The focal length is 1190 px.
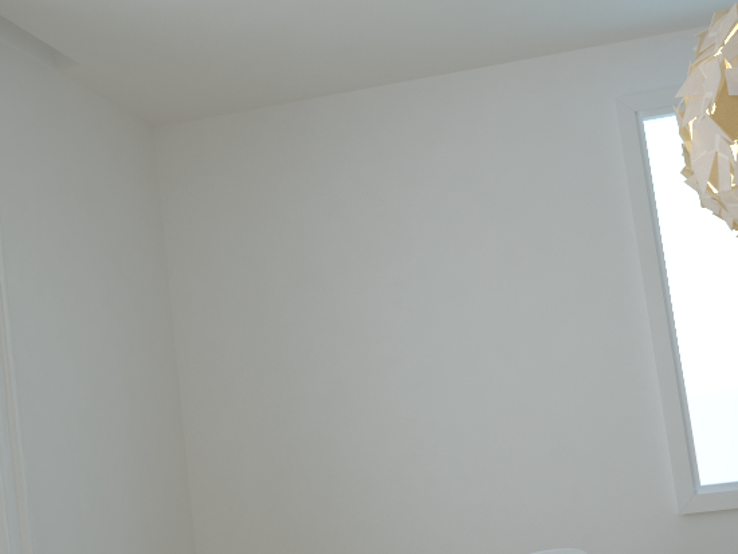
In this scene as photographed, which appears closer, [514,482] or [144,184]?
[514,482]

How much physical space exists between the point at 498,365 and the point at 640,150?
0.98m

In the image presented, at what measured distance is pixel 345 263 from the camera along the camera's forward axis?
15.5 ft

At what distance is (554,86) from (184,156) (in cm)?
154

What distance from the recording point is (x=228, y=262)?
4.84 m

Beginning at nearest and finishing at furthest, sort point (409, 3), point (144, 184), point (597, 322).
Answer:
point (409, 3) → point (597, 322) → point (144, 184)

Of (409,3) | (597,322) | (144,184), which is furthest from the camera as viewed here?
(144,184)

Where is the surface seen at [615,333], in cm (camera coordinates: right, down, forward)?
(93, 21, 446)

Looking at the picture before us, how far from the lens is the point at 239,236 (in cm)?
484

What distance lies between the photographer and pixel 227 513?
15.5 ft

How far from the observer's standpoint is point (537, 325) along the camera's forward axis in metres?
4.53

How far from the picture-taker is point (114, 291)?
4355 millimetres

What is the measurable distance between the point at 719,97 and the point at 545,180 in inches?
79.7

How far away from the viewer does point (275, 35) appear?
4.07 metres

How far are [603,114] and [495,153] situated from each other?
17.2 inches

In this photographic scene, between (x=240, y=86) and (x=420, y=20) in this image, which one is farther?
(x=240, y=86)

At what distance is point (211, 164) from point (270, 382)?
0.94 m

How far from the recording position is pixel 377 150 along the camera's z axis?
187 inches

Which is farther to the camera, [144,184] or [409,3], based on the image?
[144,184]

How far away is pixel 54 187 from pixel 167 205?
37.1 inches

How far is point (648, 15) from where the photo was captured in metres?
4.31

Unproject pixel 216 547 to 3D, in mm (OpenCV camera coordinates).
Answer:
(-602, 1073, 4713)

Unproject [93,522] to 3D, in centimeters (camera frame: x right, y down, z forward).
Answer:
(-90, 81, 392)
